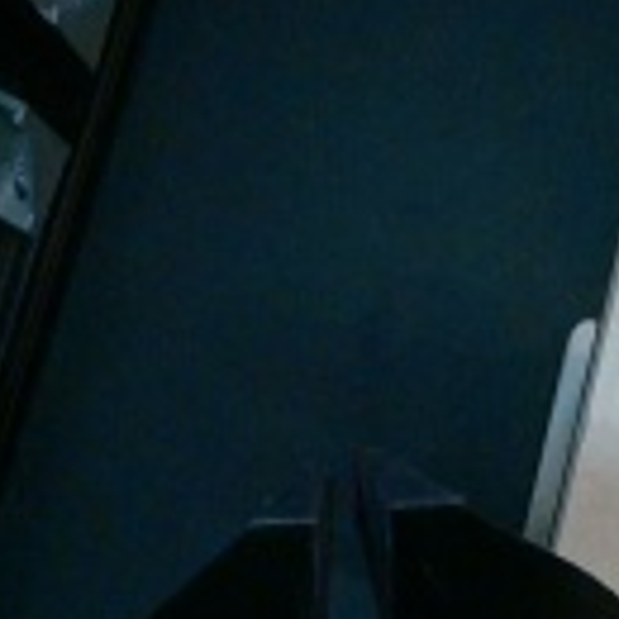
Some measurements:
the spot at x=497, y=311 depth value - 23.2 cm.
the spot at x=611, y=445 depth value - 12.1 cm.
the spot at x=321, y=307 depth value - 24.5 cm.
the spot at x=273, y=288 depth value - 25.0 cm.
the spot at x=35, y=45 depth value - 24.8 cm.
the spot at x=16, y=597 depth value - 25.3 cm.
